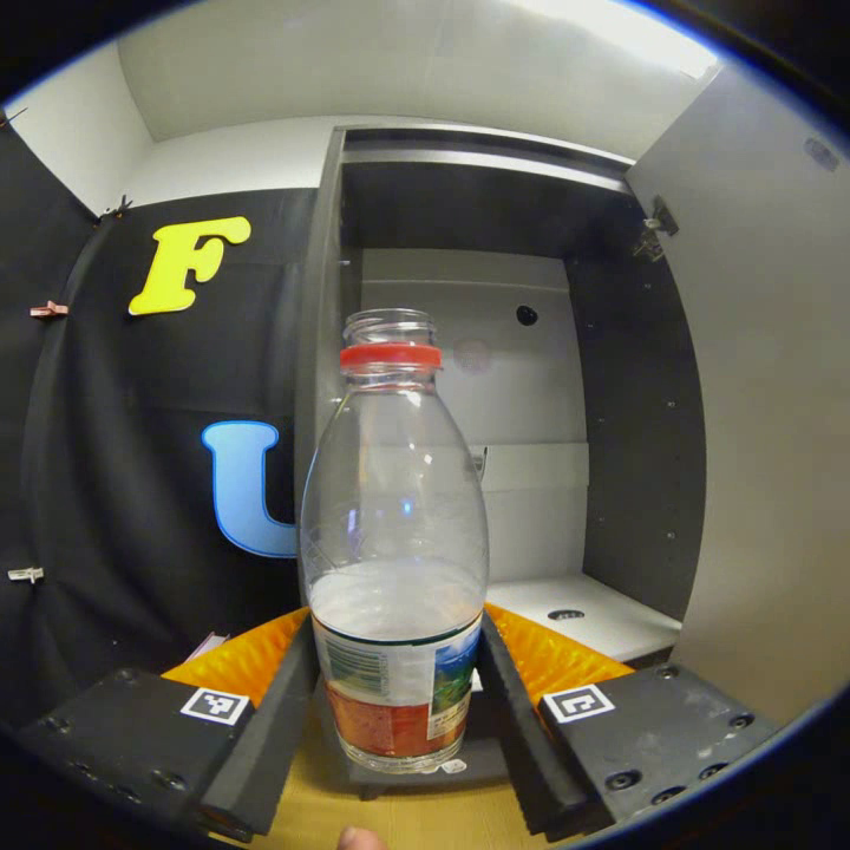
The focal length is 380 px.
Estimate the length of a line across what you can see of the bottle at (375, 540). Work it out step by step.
Actual size ~ 5.6 cm
Endpoints: (301, 544), (488, 536)
Apparent size = sqrt((488 - 301)**2 + (544 - 536)**2) = 187 px
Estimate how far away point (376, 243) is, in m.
0.559
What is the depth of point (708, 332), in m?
0.252
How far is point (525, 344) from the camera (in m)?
0.576
